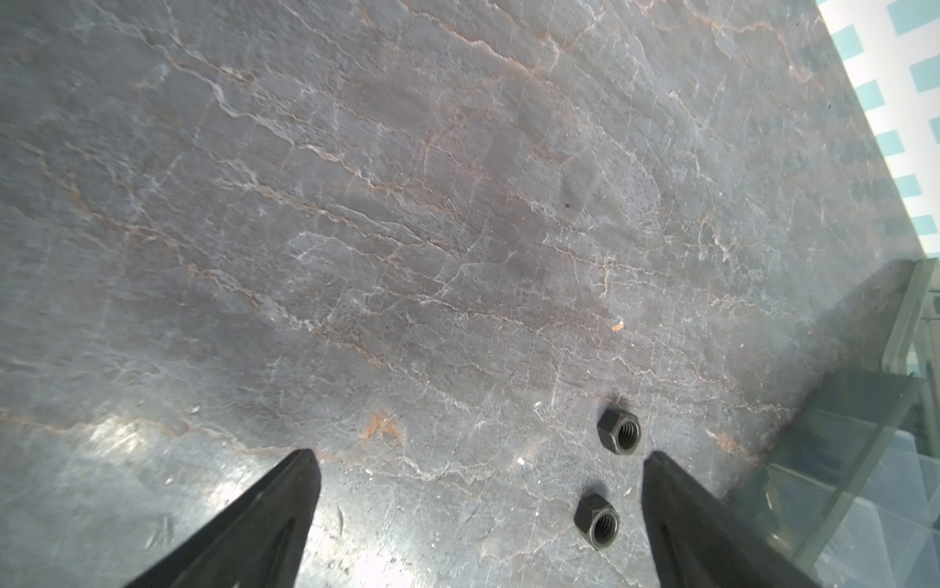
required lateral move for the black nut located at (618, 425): Right.
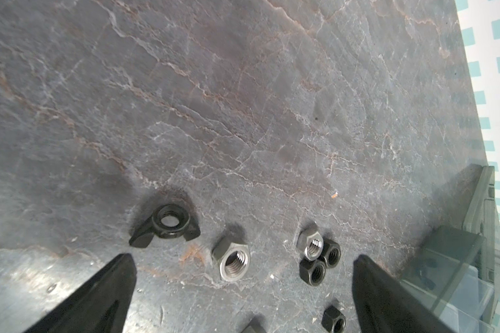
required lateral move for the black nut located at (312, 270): Right.
